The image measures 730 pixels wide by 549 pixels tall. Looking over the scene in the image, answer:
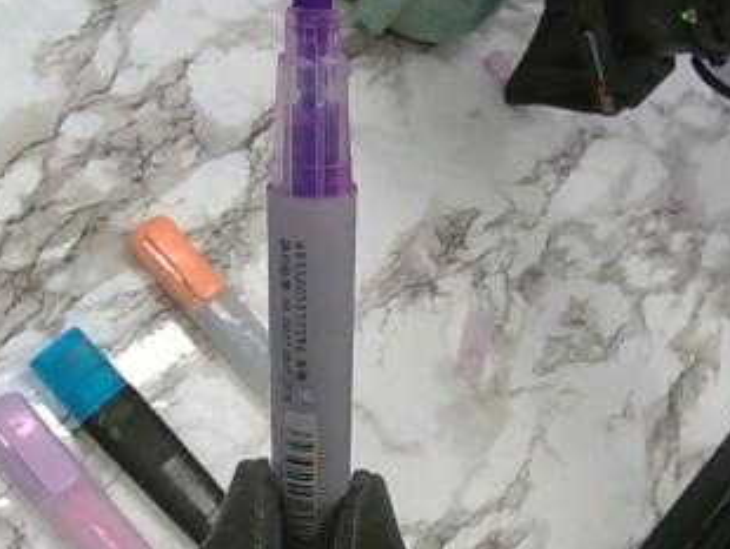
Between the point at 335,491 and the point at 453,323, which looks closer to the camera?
the point at 335,491

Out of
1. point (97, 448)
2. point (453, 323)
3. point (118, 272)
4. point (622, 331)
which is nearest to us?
point (97, 448)

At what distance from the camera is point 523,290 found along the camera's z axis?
0.537 metres

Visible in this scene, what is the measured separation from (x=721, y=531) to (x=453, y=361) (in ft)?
0.680

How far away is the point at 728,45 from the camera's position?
45.9 centimetres

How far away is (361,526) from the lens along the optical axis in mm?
111

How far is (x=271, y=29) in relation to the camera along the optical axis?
0.518 meters

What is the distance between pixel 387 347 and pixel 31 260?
177mm

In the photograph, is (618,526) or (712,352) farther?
(712,352)

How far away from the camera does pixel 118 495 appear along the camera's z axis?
37.6cm

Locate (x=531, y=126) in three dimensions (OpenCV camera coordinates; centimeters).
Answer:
(10.5, -9.2, 59.6)

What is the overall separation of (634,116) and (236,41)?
0.976ft

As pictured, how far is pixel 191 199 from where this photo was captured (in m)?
0.450

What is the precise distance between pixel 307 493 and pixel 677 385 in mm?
495

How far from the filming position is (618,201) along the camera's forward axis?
610mm

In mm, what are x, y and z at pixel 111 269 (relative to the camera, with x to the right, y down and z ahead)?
(-113, -1, 415)

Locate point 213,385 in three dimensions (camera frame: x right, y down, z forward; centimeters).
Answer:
(-6.9, 5.1, 41.7)

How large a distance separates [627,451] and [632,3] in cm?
24.4

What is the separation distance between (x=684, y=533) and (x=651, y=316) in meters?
0.137

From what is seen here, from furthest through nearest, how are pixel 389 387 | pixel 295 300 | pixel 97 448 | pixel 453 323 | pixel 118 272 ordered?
1. pixel 453 323
2. pixel 389 387
3. pixel 118 272
4. pixel 97 448
5. pixel 295 300

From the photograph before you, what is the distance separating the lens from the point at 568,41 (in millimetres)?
524

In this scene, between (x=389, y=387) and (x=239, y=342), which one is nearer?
(x=239, y=342)

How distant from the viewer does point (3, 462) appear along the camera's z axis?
1.160ft
